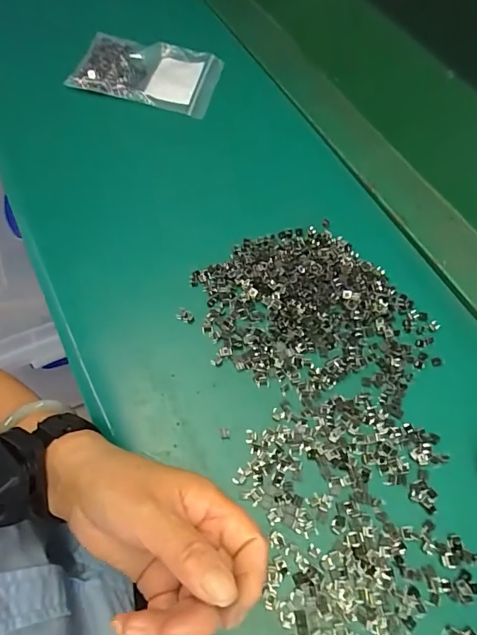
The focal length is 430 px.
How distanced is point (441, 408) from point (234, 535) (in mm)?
178

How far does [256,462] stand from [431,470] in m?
0.119

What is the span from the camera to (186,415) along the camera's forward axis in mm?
311

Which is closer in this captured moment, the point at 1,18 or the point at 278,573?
the point at 278,573

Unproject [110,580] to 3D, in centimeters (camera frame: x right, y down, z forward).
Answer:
(-11.4, 23.7, 38.5)

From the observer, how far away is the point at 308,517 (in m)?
0.278

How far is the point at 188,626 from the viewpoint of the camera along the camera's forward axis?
20.5cm

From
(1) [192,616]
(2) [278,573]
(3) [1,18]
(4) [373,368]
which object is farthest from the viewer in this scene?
(3) [1,18]

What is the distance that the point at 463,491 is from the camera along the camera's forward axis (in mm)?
287

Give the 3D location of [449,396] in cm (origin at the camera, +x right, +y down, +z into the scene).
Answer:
(15.5, 5.9, 31.8)

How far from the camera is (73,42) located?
19.92 inches

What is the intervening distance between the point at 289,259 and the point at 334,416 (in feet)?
0.438

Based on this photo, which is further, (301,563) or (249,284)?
(249,284)

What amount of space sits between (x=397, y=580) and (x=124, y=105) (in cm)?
49.2

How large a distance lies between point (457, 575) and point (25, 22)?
0.697m

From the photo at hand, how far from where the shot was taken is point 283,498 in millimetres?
283

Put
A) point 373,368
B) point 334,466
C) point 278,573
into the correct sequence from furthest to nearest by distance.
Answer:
point 373,368 → point 334,466 → point 278,573

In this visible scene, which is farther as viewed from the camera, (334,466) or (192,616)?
(334,466)

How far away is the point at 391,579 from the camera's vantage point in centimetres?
26.2

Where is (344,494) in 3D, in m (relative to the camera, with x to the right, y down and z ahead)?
(0.070, 0.117, 0.285)

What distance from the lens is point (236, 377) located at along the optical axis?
0.325 m

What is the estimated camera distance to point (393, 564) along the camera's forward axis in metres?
0.265

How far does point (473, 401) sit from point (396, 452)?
0.073 meters
